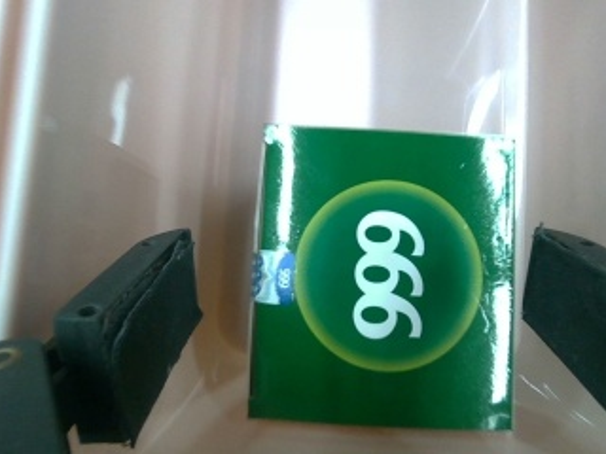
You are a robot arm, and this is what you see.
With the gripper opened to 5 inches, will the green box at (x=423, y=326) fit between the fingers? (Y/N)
Y

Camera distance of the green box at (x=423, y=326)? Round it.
Roughly 0.12 metres.

